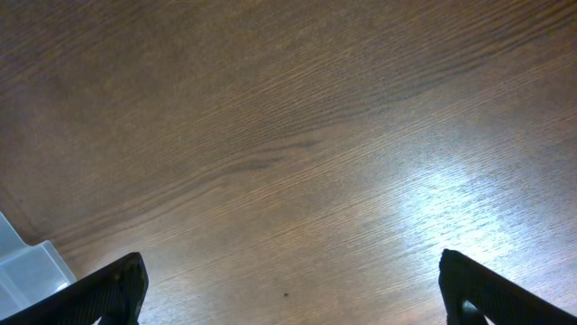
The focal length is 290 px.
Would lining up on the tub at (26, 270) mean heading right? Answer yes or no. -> no
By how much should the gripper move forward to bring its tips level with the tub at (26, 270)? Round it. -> roughly 17 centimeters
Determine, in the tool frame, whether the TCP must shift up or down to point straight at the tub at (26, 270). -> down
